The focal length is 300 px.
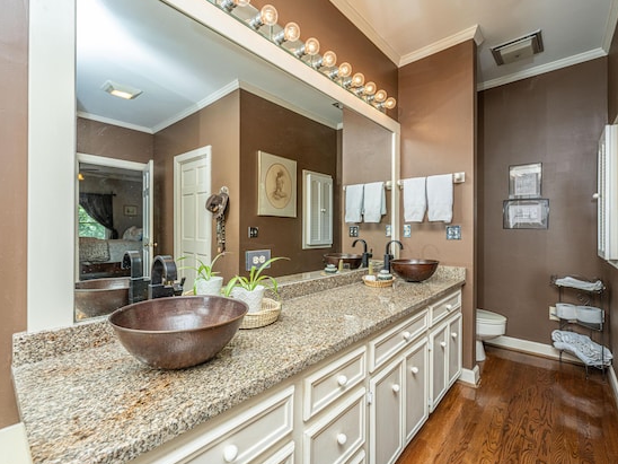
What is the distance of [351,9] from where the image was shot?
203cm

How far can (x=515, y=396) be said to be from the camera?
2.03 meters

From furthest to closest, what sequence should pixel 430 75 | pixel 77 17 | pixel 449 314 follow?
1. pixel 430 75
2. pixel 449 314
3. pixel 77 17

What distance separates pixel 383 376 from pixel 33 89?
1.58 meters

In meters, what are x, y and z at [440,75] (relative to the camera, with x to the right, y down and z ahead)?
(1.07, -1.27, 2.37)

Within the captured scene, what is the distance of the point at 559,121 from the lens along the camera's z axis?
260cm

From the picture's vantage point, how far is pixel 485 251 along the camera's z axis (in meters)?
2.99

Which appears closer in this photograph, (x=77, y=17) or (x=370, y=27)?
(x=77, y=17)

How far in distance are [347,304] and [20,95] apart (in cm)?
142

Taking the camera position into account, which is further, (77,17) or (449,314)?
(449,314)

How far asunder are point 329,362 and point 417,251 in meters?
1.71

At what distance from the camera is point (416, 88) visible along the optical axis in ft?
8.23

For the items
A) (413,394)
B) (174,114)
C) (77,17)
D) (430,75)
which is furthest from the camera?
(430,75)

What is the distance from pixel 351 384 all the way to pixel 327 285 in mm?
814

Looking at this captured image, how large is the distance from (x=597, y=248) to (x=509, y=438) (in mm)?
1857

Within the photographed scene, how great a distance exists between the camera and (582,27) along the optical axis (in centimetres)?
215

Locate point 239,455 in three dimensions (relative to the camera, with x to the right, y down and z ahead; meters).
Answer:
(-0.17, 0.55, 0.74)

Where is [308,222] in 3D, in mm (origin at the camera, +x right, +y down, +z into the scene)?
(2, -56, 1861)

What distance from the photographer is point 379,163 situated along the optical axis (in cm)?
243

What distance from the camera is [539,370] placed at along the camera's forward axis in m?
2.40

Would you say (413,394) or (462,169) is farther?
(462,169)

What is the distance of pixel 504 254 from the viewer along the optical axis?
2885 mm

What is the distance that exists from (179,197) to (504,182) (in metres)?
2.99
